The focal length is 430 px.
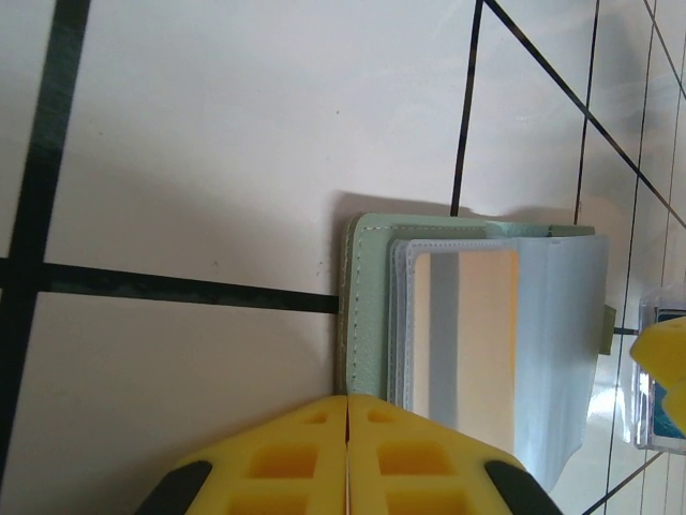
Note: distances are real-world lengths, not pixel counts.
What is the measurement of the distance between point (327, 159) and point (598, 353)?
203 mm

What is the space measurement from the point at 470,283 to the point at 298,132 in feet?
0.197

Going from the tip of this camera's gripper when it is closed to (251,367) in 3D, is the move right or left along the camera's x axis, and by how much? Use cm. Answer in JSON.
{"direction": "left", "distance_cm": 1.8}

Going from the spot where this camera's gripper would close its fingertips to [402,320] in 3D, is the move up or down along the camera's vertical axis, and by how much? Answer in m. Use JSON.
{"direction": "up", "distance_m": 0.020}

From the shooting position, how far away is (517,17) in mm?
145

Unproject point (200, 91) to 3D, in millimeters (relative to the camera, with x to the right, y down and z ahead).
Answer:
(-24, -28, 71)

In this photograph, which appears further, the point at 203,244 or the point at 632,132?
the point at 632,132

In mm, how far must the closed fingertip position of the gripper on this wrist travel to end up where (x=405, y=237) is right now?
43

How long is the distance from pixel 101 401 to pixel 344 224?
5.7 cm

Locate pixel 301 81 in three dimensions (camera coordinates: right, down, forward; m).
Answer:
(-0.008, -0.036, 0.085)

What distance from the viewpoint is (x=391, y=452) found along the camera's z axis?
0.234 ft

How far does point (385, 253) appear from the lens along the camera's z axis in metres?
0.098

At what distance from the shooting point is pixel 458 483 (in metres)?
0.059

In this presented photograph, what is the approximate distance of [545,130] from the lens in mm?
165

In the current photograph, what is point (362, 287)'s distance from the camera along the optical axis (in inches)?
3.73

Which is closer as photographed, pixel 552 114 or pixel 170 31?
pixel 170 31

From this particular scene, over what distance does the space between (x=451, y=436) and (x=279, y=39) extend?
0.079 metres

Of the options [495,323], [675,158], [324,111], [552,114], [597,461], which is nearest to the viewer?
[324,111]

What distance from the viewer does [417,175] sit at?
0.112 meters

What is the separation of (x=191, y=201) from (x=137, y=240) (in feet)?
0.036

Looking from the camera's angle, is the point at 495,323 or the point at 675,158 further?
the point at 675,158

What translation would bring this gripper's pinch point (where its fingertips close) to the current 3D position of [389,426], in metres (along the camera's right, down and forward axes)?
(0.007, -0.005, -0.018)

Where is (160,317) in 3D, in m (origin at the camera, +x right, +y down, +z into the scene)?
(-0.029, 0.009, 0.068)

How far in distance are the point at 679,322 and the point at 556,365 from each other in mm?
61

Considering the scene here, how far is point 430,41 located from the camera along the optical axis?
11.3 cm

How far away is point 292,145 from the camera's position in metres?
0.084

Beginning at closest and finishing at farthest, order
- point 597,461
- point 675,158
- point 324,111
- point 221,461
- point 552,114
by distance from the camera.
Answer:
point 221,461 < point 324,111 < point 552,114 < point 597,461 < point 675,158
